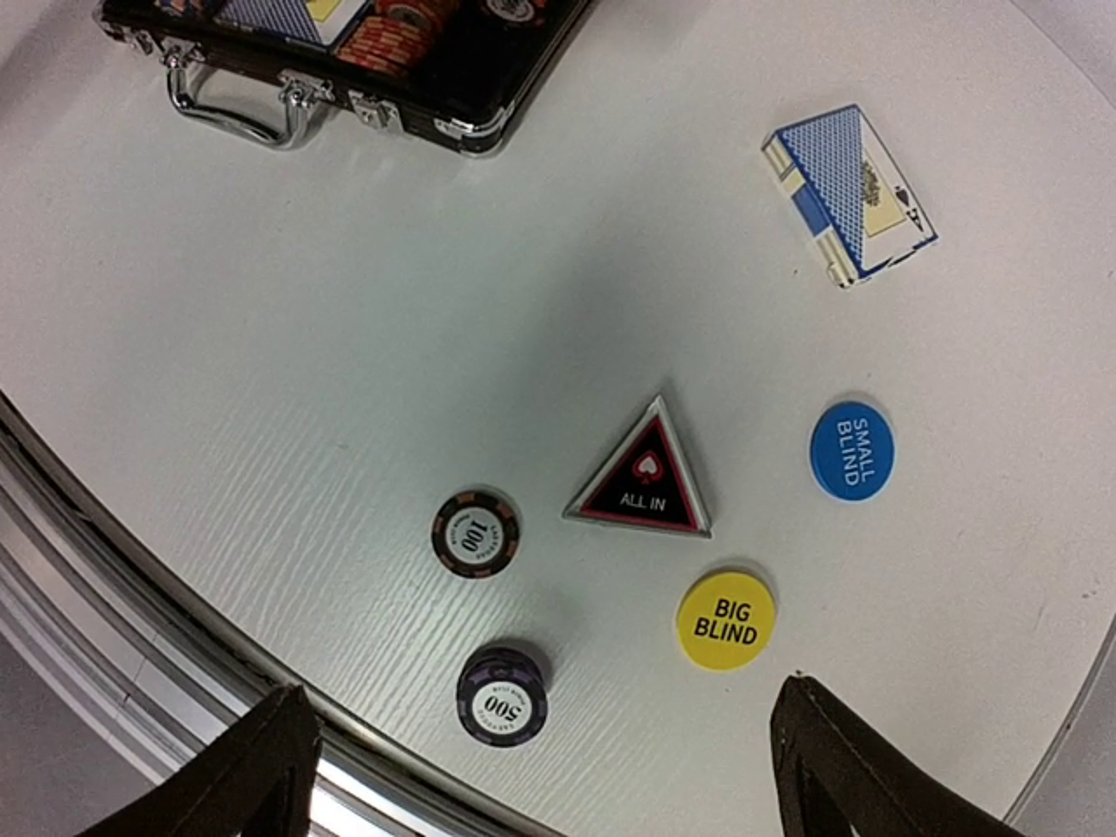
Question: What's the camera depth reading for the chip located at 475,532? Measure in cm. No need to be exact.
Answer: 27

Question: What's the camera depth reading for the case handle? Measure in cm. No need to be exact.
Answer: 25

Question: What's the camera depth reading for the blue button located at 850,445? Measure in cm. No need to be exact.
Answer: 28

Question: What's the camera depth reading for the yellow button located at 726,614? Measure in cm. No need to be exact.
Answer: 27

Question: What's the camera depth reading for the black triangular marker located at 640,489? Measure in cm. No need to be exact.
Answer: 27

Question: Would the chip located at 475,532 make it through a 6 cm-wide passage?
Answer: yep

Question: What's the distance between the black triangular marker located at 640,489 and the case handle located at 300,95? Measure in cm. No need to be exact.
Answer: 25

